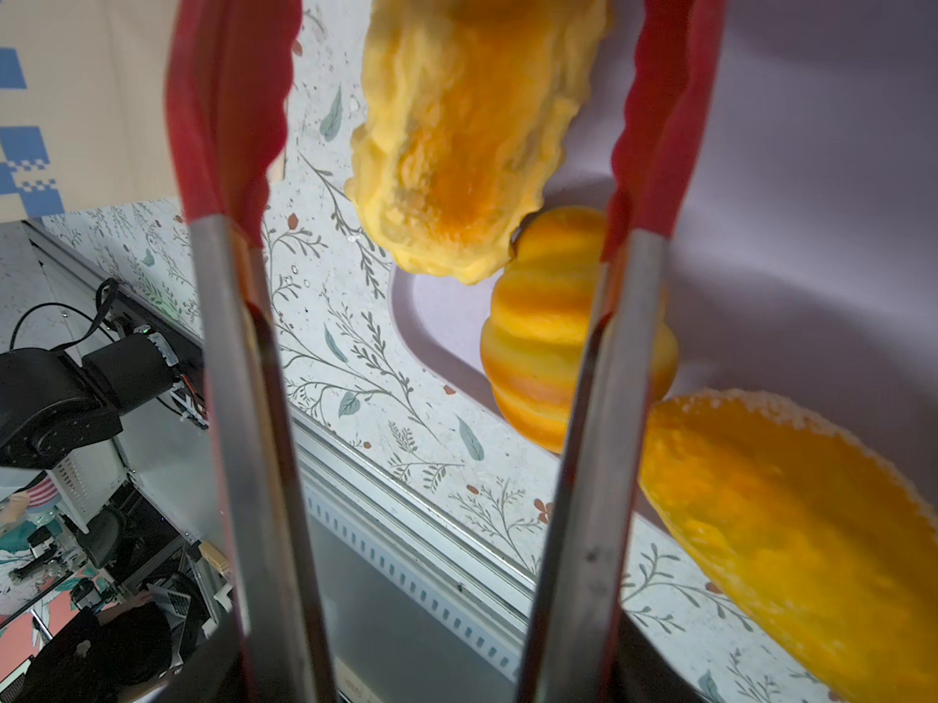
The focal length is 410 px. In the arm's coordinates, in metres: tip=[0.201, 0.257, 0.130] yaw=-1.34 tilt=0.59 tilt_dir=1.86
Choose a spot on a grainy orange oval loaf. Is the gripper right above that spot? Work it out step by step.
Grainy orange oval loaf: pixel (796, 547)
Where the gripper would land: (527, 410)
Gap right in the image ~ 0.076 m
Gap up in the image ~ -0.005 m
Image right, in the arm's axes = (cos(yaw), sin(yaw)) = (cos(-1.34), sin(-1.34)) = (0.229, -0.973)
Image up, in the arm's axes = (-sin(yaw), cos(yaw)) = (0.973, 0.229)
Move = gap right * image right + gap up * image up = 0.076 * (0.229, -0.973) + (-0.005) * (0.973, 0.229) = (0.013, -0.075) m
New position = tip + move = (0.201, 0.257) + (0.013, -0.075) = (0.214, 0.182) m
Distance to move = sqrt(0.013**2 + (-0.075)**2) = 0.076 m
Lined up (within 0.02 m)? 0.076 >= 0.02, so no
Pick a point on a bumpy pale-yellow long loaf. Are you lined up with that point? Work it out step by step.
Bumpy pale-yellow long loaf: pixel (461, 125)
Where the gripper would land: (527, 410)
Gap right in the image ~ -0.031 m
Gap up in the image ~ 0.083 m
Image right, in the arm's axes = (cos(yaw), sin(yaw)) = (cos(-1.34), sin(-1.34)) = (0.229, -0.973)
Image up, in the arm's axes = (-sin(yaw), cos(yaw)) = (0.973, 0.229)
Move = gap right * image right + gap up * image up = -0.031 * (0.229, -0.973) + 0.083 * (0.973, 0.229) = (0.074, 0.049) m
New position = tip + move = (0.201, 0.257) + (0.074, 0.049) = (0.275, 0.306) m
Distance to move = sqrt(0.074**2 + 0.049**2) = 0.089 m
Lined up (within 0.02 m)? 0.089 >= 0.02, so no
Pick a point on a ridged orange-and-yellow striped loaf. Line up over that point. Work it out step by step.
Ridged orange-and-yellow striped loaf: pixel (543, 333)
Where the gripper would land: (527, 410)
Gap right in the image ~ 0.000 m
Gap up in the image ~ 0.026 m
Image right, in the arm's axes = (cos(yaw), sin(yaw)) = (cos(-1.34), sin(-1.34)) = (0.229, -0.973)
Image up, in the arm's axes = (-sin(yaw), cos(yaw)) = (0.973, 0.229)
Move = gap right * image right + gap up * image up = 0.000 * (0.229, -0.973) + 0.026 * (0.973, 0.229) = (0.025, 0.006) m
New position = tip + move = (0.201, 0.257) + (0.025, 0.006) = (0.226, 0.263) m
Distance to move = sqrt(0.025**2 + 0.006**2) = 0.026 m
Lined up before the move (within 0.02 m)? 0.026 >= 0.02, so no
